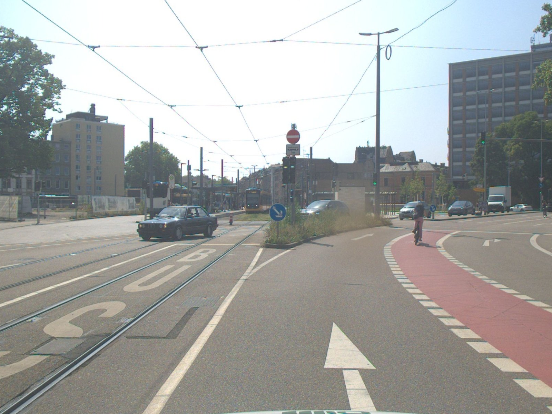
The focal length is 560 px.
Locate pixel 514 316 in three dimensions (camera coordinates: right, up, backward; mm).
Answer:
(3306, -1448, -7606)

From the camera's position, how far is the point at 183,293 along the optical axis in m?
9.19

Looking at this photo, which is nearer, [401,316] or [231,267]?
[401,316]

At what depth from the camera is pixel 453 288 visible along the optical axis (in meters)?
10.3

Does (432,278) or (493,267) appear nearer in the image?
(432,278)

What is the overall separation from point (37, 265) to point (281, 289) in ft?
21.5

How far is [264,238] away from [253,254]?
6.91 meters

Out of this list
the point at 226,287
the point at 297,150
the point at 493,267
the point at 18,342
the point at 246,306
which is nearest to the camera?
the point at 18,342

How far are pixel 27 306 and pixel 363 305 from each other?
479cm

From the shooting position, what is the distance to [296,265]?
13.6 metres

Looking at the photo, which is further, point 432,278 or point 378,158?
point 378,158

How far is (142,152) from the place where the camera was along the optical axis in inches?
1619

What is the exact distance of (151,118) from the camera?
135 ft

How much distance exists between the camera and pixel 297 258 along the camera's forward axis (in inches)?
605

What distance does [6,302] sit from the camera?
27.2 feet

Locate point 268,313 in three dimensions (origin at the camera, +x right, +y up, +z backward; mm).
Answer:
(-97, -1368, -7565)

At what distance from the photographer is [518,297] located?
30.5 feet

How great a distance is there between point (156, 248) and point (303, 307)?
429 inches

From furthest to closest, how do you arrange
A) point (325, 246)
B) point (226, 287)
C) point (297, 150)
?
point (297, 150)
point (325, 246)
point (226, 287)

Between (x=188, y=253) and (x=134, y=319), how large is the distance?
30.1 ft

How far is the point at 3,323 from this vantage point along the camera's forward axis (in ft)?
22.5

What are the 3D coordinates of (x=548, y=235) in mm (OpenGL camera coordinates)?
(13960, -1391, -28078)

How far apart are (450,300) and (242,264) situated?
19.9ft
